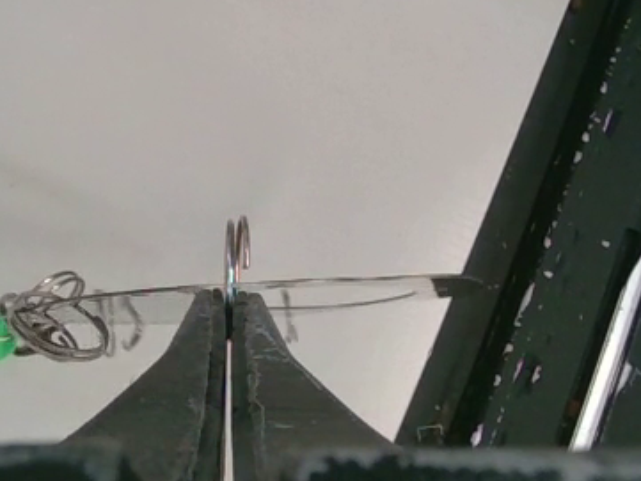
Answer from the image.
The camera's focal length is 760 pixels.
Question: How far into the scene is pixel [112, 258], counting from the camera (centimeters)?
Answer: 37.8 cm.

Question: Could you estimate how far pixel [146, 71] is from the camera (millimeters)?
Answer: 401 mm.

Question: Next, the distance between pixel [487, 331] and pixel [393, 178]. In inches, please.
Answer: 3.7 in.

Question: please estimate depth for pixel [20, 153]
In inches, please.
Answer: 14.9 in.

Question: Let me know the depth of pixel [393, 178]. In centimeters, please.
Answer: 42.0 cm.

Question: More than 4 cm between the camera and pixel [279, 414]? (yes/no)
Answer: Yes.

